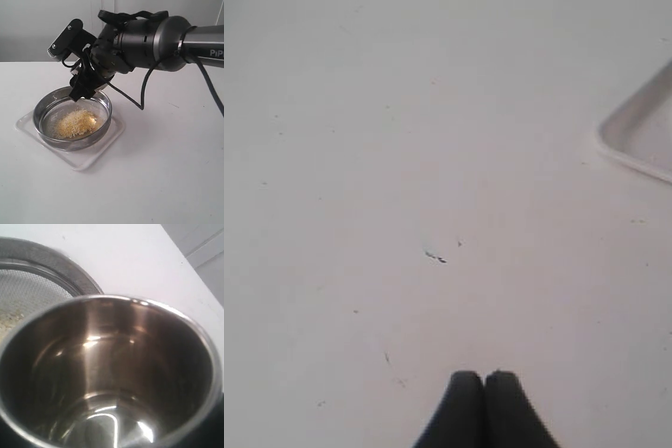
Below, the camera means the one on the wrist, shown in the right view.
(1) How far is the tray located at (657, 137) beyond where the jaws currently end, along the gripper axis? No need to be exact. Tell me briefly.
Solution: 11 inches from the fingertips.
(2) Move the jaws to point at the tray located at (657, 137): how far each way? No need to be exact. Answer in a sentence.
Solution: You'd go 5 inches right and 0 inches up.
